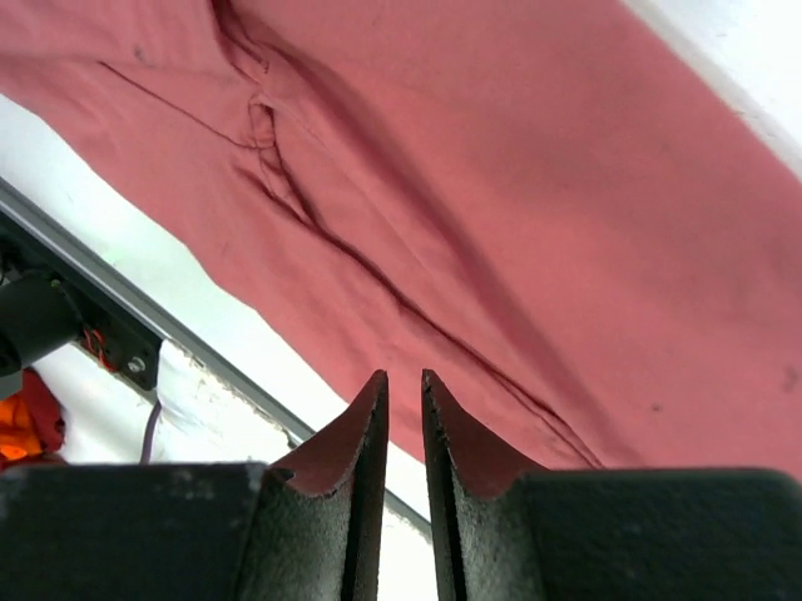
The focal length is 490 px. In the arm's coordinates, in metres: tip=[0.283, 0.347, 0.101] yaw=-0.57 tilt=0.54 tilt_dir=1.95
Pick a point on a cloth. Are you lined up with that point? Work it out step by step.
Cloth: at (496, 194)
Spot straight below the gripper: (497, 250)
Error right in the image ~ -0.002 m
Error up in the image ~ 0.025 m
Image right, in the arm's axes = (cos(yaw), sin(yaw)) = (cos(-0.57), sin(-0.57)) = (0.842, -0.540)
Image up, in the arm's axes = (-sin(yaw), cos(yaw)) = (0.540, 0.842)
Move = error right * image right + error up * image up = -0.002 * (0.842, -0.540) + 0.025 * (0.540, 0.842) = (0.012, 0.022) m
Goal = tip + move = (0.283, 0.347) + (0.012, 0.022) = (0.295, 0.369) m
Length of the move = sqrt(0.012**2 + 0.022**2) = 0.025 m
Lined up (within 0.02 m)? 0.025 >= 0.02, so no
